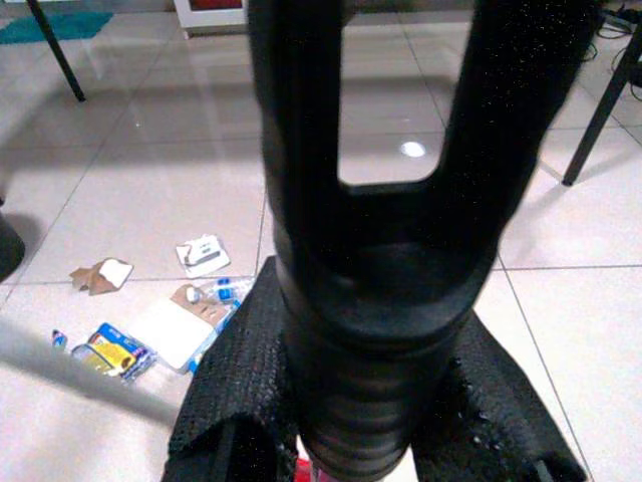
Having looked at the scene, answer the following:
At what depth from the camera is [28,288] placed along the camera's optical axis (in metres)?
0.883

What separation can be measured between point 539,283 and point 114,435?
32.47 inches

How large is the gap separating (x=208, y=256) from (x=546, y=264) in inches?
28.38

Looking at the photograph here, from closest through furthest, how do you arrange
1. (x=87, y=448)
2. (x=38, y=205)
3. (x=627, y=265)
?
(x=87, y=448)
(x=627, y=265)
(x=38, y=205)

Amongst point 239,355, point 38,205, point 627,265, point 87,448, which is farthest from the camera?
point 38,205

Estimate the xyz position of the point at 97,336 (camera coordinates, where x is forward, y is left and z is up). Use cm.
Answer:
(76.9, 41.9, -18.9)

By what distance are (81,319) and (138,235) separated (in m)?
0.230

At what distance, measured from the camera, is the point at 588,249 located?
871mm

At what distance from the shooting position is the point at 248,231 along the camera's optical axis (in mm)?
950

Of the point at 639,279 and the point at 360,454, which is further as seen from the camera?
the point at 639,279

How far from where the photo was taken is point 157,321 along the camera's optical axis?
30.74 inches

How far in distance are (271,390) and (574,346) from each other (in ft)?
2.738

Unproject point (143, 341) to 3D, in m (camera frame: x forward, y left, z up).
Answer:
(0.754, 0.325, -0.194)

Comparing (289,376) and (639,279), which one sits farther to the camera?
(639,279)

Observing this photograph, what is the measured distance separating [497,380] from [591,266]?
0.949 m

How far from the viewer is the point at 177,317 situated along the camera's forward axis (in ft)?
2.570

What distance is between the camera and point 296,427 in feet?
0.215

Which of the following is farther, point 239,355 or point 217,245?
point 217,245

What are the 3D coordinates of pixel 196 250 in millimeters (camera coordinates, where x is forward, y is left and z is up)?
(901, 272, -30)

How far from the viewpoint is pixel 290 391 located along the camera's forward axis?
0.062 meters

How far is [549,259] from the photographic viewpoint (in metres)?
0.860

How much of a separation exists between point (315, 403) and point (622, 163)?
1275 millimetres

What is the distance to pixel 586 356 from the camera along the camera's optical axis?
2.343 feet
